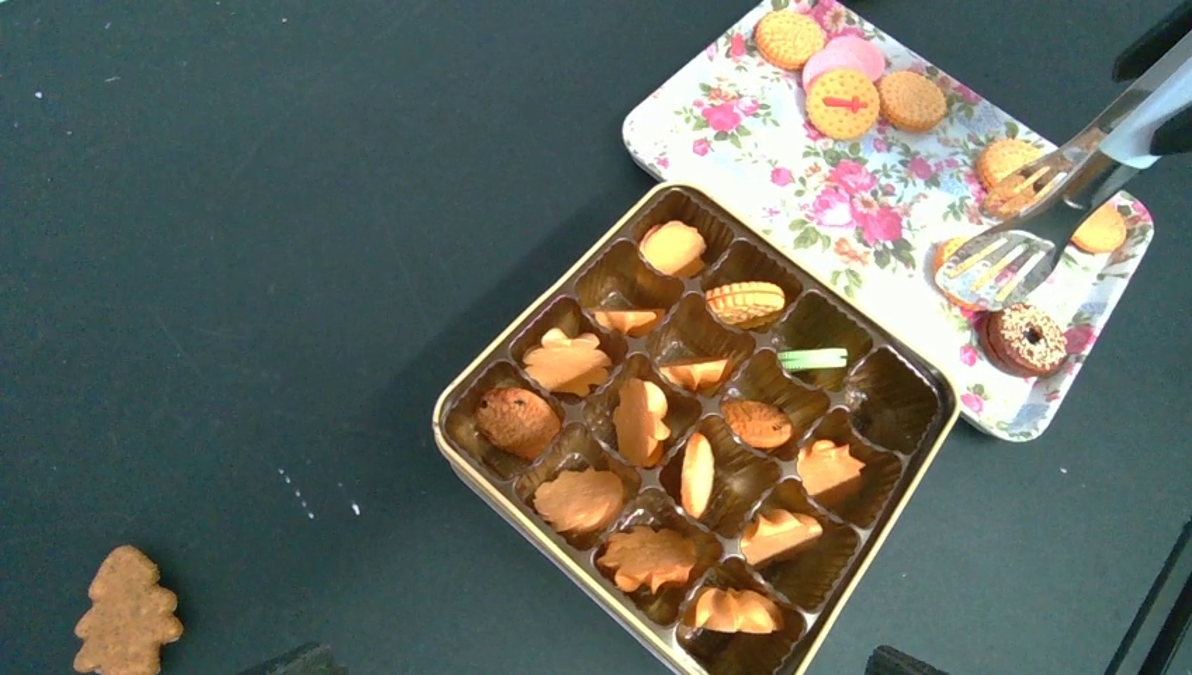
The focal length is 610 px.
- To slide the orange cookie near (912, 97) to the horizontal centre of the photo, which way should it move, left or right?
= left
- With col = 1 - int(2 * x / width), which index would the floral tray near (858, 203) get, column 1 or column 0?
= column 0
